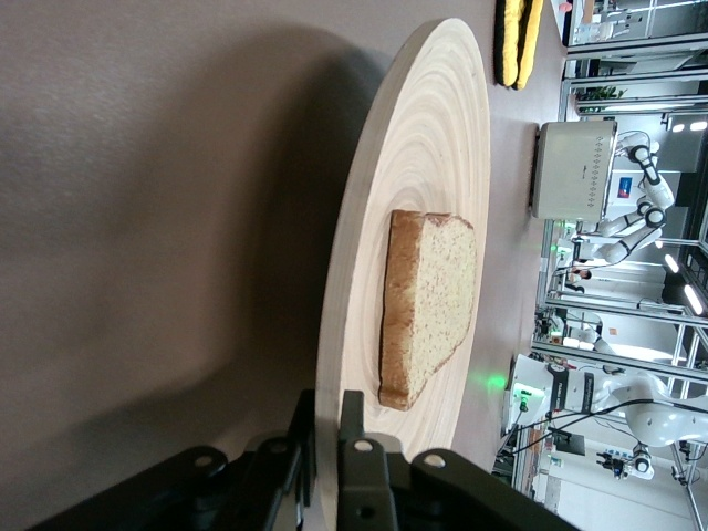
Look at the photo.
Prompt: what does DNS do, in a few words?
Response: translates domain names to IP addresses

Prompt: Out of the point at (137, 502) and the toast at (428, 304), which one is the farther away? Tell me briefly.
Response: The toast at (428, 304), it's more distant.

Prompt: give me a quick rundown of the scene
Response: A black gripper is at the edge of a round wooden board with a single slice of bread on it, on a brownish surface. Behind it are a pale metal box and a yellow and black item. Further back there are white robot arms and metal framing in what looks like a lab.

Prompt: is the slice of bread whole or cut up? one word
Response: Whole

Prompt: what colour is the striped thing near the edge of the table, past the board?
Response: yellow and black

